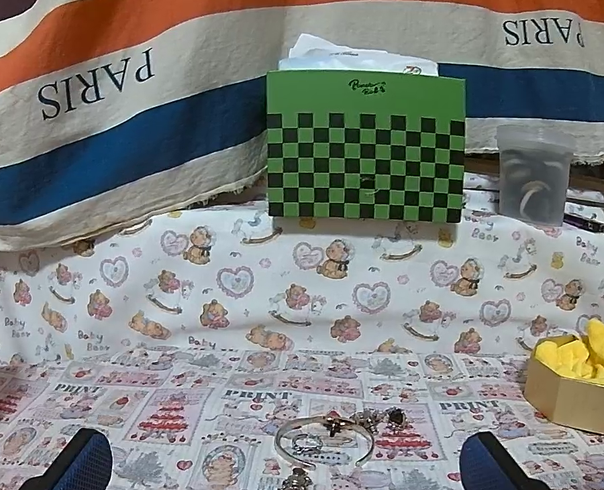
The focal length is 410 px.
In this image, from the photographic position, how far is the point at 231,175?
428 millimetres

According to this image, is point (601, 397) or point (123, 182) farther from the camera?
point (123, 182)

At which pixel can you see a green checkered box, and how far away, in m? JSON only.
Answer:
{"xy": [365, 161], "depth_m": 0.351}

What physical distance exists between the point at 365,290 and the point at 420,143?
0.489 feet

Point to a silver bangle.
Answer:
(324, 436)

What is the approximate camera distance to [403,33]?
0.43 meters

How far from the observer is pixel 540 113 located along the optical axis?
43.7cm

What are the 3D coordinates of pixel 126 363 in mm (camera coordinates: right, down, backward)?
(-177, 115, -376)

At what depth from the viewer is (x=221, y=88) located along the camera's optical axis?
0.39 metres

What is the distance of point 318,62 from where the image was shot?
1.207 ft

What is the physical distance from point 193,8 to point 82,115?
0.15m

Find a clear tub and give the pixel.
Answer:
(534, 171)

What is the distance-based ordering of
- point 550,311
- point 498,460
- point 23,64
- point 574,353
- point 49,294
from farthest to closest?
point 49,294
point 550,311
point 574,353
point 23,64
point 498,460

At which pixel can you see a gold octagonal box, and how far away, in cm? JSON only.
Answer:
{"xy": [590, 399], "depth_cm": 24.6}

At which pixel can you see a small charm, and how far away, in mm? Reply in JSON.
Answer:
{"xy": [297, 484], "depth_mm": 212}

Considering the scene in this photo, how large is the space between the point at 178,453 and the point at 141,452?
0.090 feet

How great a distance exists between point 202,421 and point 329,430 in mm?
94

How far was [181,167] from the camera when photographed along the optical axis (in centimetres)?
39.4

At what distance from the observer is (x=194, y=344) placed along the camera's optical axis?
418 mm

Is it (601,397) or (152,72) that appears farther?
(152,72)

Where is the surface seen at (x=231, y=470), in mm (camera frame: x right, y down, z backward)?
(-43, 138, -223)

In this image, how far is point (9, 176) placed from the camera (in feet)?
1.09
